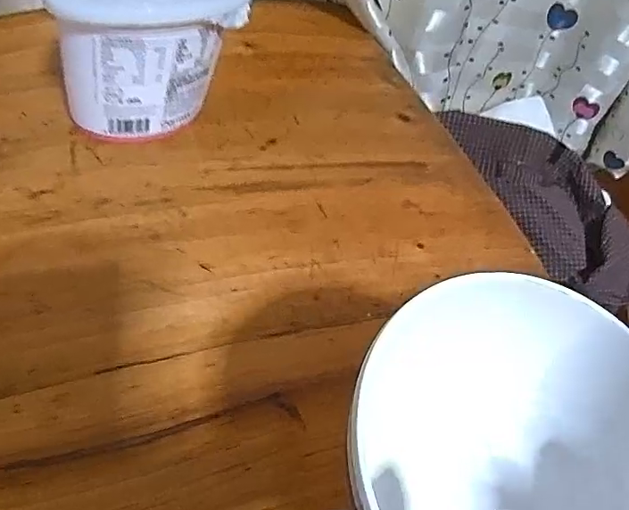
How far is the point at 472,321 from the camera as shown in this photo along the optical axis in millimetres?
154

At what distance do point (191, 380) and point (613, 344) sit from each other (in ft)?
0.533

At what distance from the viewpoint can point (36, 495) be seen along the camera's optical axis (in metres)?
0.174

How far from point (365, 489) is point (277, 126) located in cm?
28.2

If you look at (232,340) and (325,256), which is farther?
(325,256)

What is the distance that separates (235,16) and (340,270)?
0.153m

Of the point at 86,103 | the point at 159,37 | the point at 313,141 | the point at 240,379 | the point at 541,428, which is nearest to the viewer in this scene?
the point at 541,428

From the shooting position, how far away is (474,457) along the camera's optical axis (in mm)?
148

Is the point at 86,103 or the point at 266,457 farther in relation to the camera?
the point at 86,103

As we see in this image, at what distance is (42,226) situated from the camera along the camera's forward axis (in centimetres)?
25.9

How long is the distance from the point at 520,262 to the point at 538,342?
0.567 feet

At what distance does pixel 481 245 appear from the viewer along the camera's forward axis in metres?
0.321

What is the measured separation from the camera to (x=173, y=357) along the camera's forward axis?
226mm

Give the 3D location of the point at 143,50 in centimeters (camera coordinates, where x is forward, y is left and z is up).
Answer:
(26.4, 9.1, 11.0)

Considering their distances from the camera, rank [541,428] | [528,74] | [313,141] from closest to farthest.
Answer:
[541,428] < [313,141] < [528,74]

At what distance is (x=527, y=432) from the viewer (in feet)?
0.515

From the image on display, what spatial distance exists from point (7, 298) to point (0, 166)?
0.101 meters

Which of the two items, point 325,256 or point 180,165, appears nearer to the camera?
point 325,256

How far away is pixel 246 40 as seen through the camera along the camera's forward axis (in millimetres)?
432

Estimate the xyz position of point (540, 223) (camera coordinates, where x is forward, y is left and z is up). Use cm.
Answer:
(62.0, -26.6, 4.6)

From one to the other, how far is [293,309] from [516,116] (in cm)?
67.9

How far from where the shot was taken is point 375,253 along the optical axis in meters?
0.294

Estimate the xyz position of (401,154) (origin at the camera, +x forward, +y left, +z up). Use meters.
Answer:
(0.365, -0.056, 0.069)
